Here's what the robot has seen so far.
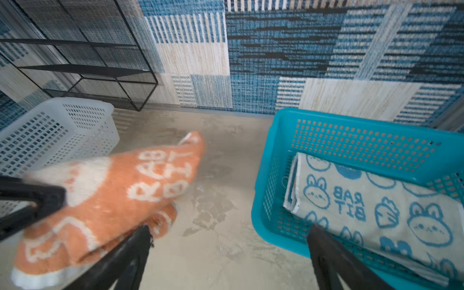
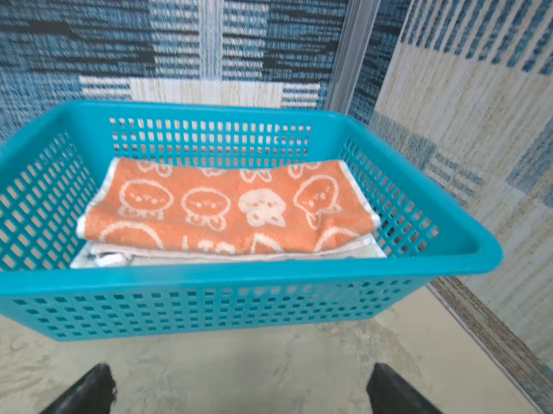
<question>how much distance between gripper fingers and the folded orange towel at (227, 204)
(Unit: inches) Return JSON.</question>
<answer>{"estimate_in": 7.9}</answer>
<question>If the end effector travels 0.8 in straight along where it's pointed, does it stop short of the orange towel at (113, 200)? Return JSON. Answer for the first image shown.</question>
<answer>{"estimate": true}</answer>
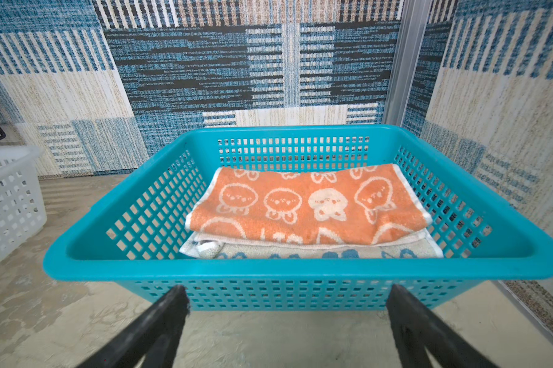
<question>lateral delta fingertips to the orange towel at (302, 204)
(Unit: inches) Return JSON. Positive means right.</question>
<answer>{"right_in": 0.9}</answer>
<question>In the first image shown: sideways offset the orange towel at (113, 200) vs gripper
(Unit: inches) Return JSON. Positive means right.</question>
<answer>{"right_in": -3.9}</answer>
